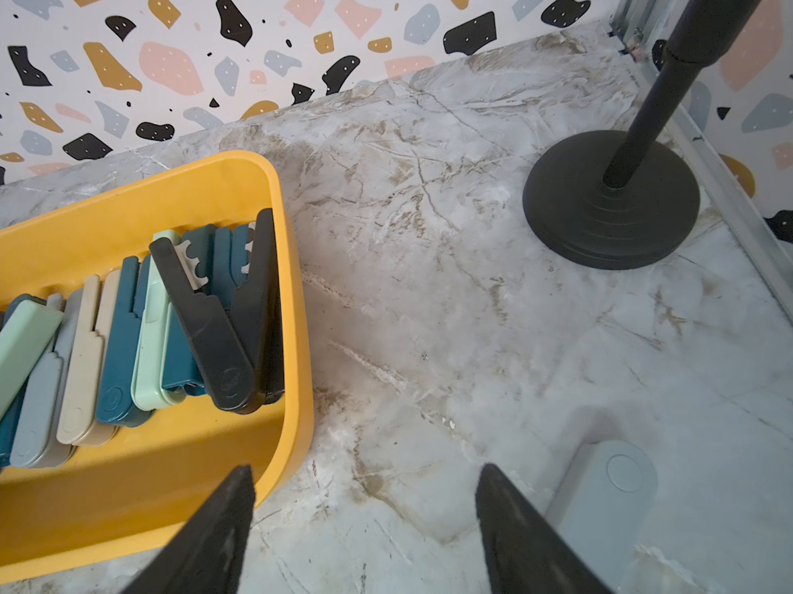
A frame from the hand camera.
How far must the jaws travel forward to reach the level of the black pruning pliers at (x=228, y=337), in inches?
4.8
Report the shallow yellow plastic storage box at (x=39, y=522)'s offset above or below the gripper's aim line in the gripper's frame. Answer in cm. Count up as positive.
-17.4
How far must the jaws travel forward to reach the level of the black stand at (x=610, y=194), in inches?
7.4
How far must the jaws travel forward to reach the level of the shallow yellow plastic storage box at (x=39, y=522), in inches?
3.6
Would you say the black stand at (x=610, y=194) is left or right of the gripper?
right
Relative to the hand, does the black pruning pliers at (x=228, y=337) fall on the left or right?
left
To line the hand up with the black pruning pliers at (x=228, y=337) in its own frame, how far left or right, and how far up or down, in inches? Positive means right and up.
-3.6, -1.4
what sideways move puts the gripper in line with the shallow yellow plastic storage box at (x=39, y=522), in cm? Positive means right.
-25.3
